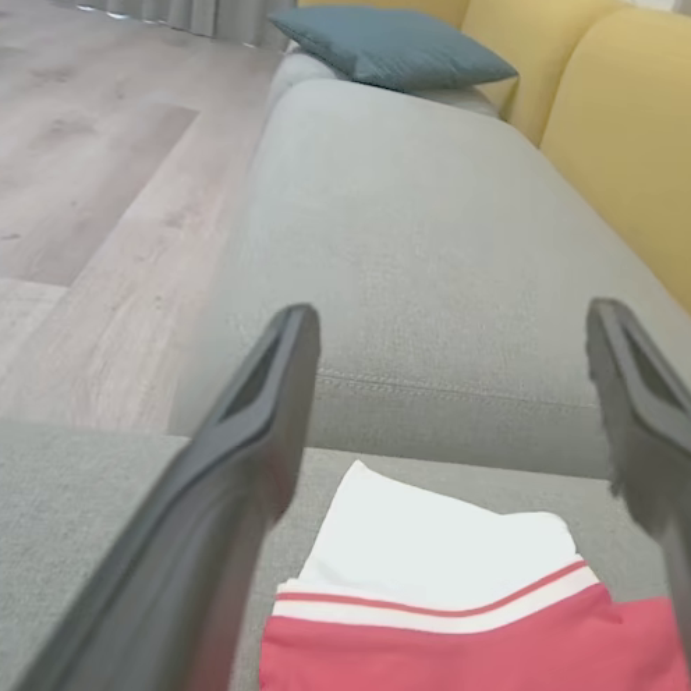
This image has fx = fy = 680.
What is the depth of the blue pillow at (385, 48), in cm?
171.1
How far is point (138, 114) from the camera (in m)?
2.027
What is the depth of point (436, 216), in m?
0.840
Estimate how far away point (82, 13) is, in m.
3.109
